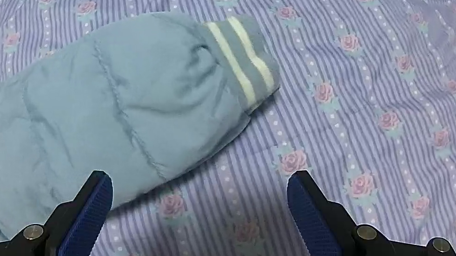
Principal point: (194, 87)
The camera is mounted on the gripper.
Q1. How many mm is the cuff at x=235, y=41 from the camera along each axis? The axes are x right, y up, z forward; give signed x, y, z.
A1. 27, 38, 198

